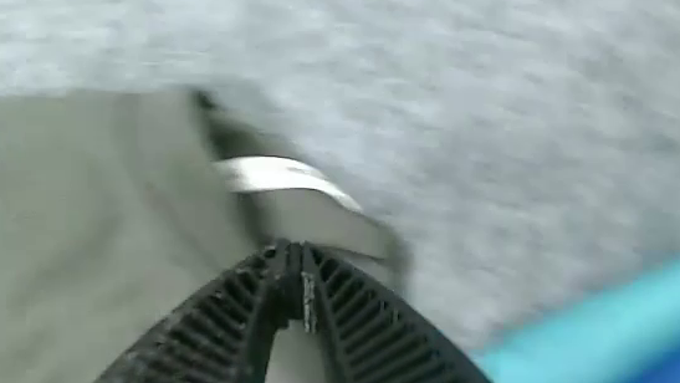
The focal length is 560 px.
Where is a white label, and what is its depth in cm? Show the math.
Location: (251, 174)
Edges: (219, 167), (338, 188)
Size in the image = sqrt((338 - 219)^2 + (188 - 167)^2) = 121 px
Physical size: about 3.7 cm
Distance = focal length * physical size / size in the image = 560 * 3.7 / 121 = 17.1 cm
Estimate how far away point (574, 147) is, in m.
0.18
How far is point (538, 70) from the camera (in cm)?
17.7
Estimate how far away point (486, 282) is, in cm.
18.4
